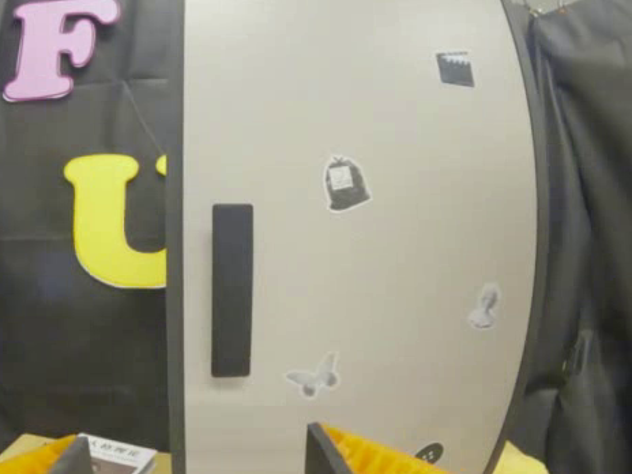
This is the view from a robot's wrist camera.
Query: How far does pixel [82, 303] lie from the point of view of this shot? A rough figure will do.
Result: 66 centimetres
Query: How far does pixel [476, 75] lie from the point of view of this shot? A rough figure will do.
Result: 36 centimetres
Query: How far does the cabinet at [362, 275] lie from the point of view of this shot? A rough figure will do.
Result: 33 centimetres
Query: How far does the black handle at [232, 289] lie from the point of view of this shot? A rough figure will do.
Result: 30 centimetres
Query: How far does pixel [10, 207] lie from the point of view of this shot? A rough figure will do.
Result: 63 centimetres
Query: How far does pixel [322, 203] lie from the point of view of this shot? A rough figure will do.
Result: 32 centimetres
